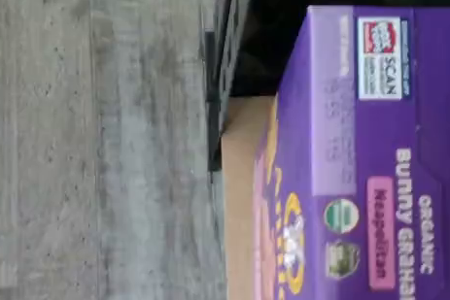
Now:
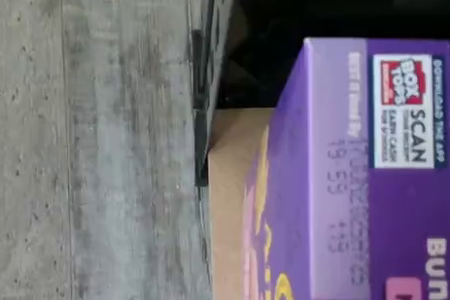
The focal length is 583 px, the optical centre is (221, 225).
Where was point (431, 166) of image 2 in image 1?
[399, 97]
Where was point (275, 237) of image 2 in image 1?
[284, 172]
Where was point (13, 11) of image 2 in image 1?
[46, 16]
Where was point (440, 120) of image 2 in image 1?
[406, 64]
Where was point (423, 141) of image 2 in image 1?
[394, 79]
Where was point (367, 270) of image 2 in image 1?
[354, 172]
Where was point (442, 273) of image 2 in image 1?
[408, 174]
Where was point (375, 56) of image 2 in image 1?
[359, 19]
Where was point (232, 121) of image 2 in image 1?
[241, 108]
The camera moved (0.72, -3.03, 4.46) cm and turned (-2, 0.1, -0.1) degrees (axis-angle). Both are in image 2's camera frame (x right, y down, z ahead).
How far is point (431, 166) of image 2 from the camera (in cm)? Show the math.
Same point in image 1: (399, 97)
Lens distortion: small
With the camera's turn undone = (399, 97) rotated by (2, -0.1, 0.1) degrees = (400, 76)
Parallax in y = 76 - 166 = -90 px
Pixels from centre = 76 - 225 = -149 px
Depth = (focal length * move down - pixels from centre * move ahead) / parallax = (583 * (-3.03) - (-149) * 4.46) / (-90) = (-1766.49 - (-664.54)) / (-90) = -1101.95 / (-90) = 12.2 cm
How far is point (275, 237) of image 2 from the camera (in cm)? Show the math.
Same point in image 1: (284, 172)
Lens distortion: small
With the camera's turn undone = (284, 172) rotated by (2, -0.1, 0.1) degrees = (283, 152)
Parallax in y = 152 - 237 = -85 px
Pixels from centre = 152 - 225 = -73 px
Depth = (focal length * move down - pixels from centre * move ahead) / parallax = (583 * (-3.03) - (-73) * 4.46) / (-85) = (-1766.49 - (-325.58)) / (-85) = -1440.91 / (-85) = 17.0 cm
